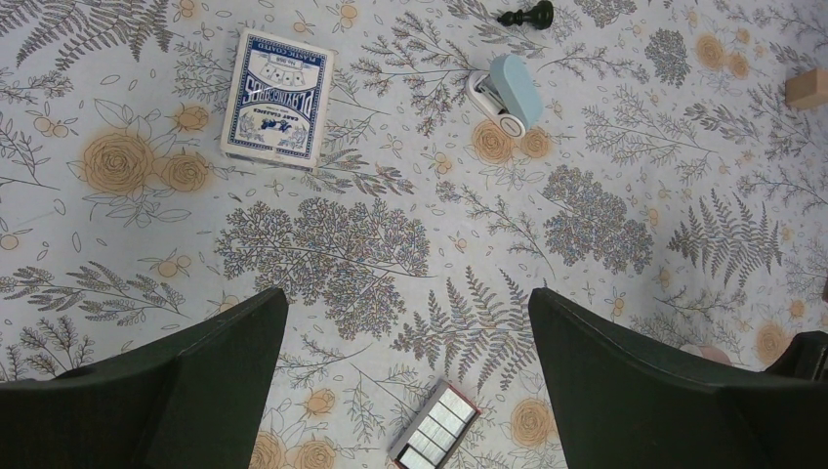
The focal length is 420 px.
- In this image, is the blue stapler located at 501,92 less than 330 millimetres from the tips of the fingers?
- Yes
